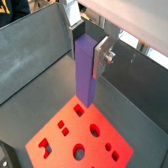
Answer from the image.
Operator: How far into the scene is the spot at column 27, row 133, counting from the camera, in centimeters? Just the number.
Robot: 37
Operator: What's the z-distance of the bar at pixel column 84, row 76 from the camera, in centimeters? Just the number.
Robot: 15
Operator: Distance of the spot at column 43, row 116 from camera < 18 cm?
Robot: No.
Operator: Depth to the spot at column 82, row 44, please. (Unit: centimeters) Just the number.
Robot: 13
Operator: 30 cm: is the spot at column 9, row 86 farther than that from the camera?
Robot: Yes.
